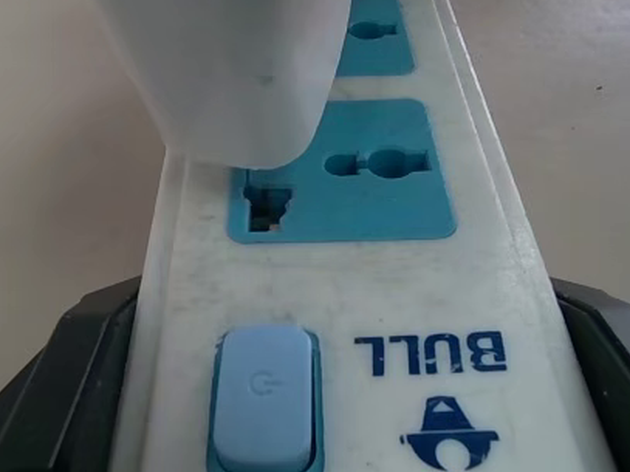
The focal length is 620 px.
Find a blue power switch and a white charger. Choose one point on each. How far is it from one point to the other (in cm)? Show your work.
Blue power switch: at (265, 403), depth ≈ 6.8 cm
White charger: at (219, 25), depth ≈ 6.6 cm
Difference across the image ≈ 4.2 cm
Depth difference = 6.8 − 6.6 = 0.2 cm
Total distance = √(difference across the image² + depth difference²) = √(4.2² + 0.2²) = 4.2 cm
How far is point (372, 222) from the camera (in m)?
0.089
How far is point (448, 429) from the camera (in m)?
0.068
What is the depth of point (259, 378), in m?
0.070
